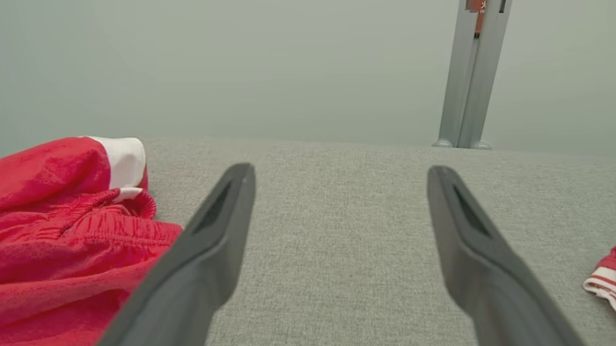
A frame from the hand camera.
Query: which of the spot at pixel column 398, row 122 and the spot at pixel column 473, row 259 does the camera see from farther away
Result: spot at pixel column 398, row 122
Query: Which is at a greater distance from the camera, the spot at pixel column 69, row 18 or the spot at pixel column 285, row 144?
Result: spot at pixel column 69, row 18
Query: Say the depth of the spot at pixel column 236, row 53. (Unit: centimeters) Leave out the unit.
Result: 72.0
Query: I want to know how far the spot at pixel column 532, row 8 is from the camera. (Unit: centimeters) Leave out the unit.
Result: 63.3
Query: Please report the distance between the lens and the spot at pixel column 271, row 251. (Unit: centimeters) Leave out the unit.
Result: 30.2
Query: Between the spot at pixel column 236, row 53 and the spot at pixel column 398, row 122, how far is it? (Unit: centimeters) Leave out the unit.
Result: 30.6
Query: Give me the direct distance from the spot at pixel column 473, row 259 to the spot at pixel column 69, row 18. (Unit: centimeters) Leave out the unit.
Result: 82.0
